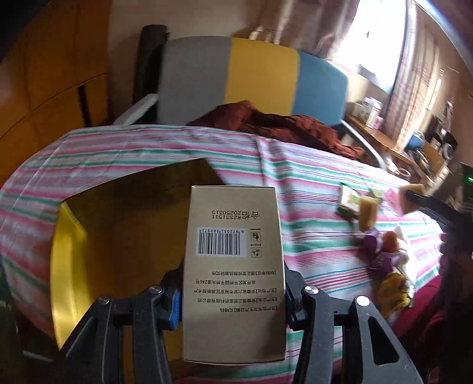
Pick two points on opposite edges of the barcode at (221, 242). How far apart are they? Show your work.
Actual size: about 1.4 cm
Edges: (221, 255), (222, 228)
Apparent size = sqrt((222 - 221)^2 + (255 - 228)^2) = 27 px
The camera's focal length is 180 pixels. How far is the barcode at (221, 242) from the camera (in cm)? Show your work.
Distance from the camera = focal length * actual size / apparent size = 180 * 1.4 / 27 = 9.3 cm
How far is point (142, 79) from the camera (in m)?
0.786
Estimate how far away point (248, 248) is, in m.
0.088
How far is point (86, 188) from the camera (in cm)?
29.6
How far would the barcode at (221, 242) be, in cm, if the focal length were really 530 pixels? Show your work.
Distance from the camera = focal length * actual size / apparent size = 530 * 1.4 / 27 = 27.5 cm
